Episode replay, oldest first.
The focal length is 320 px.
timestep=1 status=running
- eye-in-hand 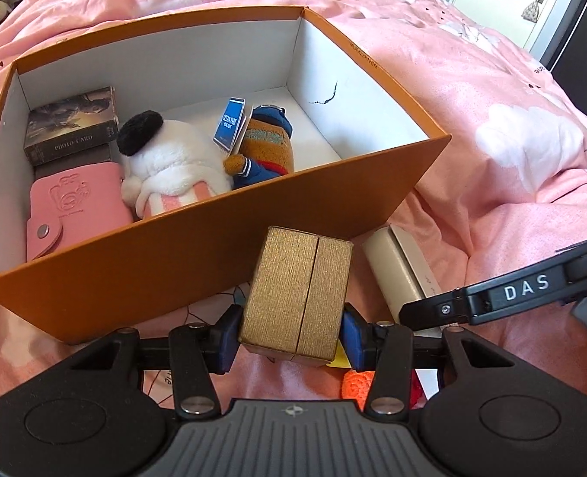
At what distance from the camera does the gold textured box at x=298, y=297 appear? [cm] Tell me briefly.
Roughly 13.6 centimeters from the viewpoint.
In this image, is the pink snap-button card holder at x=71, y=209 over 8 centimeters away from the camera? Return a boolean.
True
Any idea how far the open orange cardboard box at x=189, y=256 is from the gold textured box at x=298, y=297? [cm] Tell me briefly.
Close to 6.5 centimeters.
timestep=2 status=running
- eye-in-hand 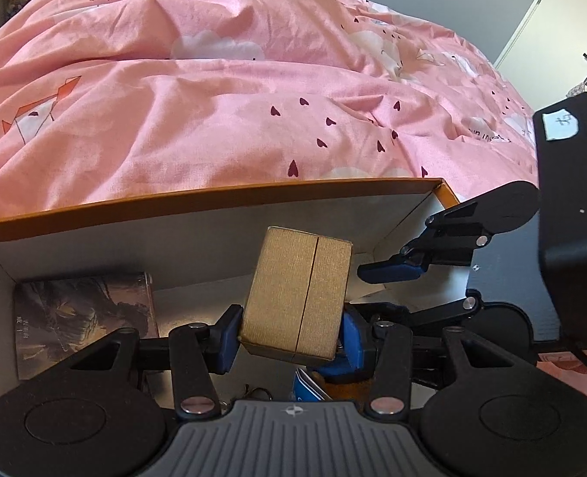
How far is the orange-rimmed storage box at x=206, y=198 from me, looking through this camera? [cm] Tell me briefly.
Roughly 14.8 centimeters from the viewpoint.
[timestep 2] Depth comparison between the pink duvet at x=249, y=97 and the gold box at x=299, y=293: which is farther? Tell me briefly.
It would be the pink duvet.
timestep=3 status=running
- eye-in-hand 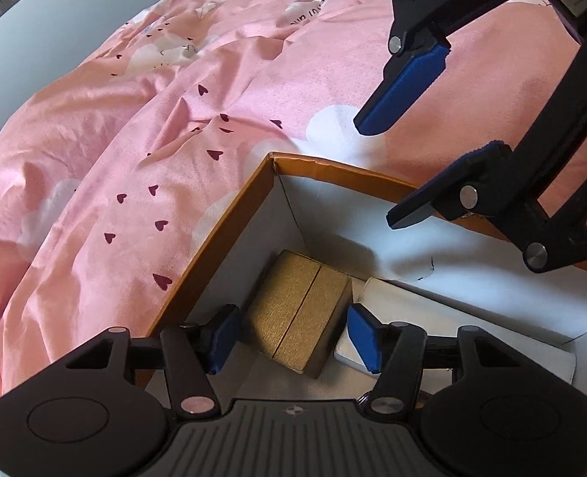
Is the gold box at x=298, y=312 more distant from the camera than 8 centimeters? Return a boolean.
True
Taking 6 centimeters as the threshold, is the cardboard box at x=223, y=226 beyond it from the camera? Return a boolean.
True
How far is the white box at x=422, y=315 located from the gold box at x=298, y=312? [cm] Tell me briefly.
I'd say 7.7 centimeters.
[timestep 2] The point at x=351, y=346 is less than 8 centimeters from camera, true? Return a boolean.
False
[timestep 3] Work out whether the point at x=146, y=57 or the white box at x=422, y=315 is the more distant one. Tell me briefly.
The point at x=146, y=57 is deeper.
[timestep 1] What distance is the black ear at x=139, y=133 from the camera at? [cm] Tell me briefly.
It's 17.5 centimeters away.
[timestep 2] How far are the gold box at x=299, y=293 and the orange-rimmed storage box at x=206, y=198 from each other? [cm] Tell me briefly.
Somewhere around 6.2 centimeters.
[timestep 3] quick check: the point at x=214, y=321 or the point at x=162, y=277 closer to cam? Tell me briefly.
It's the point at x=214, y=321.
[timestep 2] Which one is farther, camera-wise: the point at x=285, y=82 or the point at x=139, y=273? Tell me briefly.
I'd go with the point at x=285, y=82.
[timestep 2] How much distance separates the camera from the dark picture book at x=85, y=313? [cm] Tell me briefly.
Estimated at 14.6 centimeters.
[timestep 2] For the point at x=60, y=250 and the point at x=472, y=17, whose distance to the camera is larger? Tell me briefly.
The point at x=472, y=17 sits farther back.
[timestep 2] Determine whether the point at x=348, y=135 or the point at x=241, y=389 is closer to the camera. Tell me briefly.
The point at x=241, y=389 is closest.
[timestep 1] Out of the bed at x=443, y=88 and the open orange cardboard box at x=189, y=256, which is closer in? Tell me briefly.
It's the open orange cardboard box.
